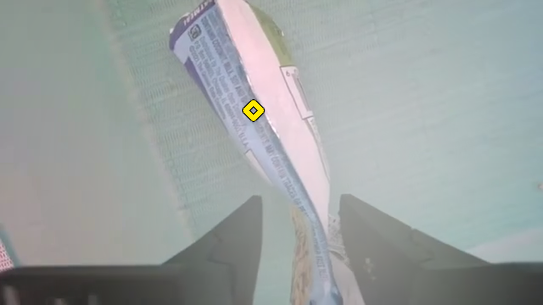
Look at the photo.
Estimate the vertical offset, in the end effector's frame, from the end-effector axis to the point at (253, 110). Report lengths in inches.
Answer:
1.6 inches up.
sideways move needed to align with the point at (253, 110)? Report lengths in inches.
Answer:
0.6 inches to the left.
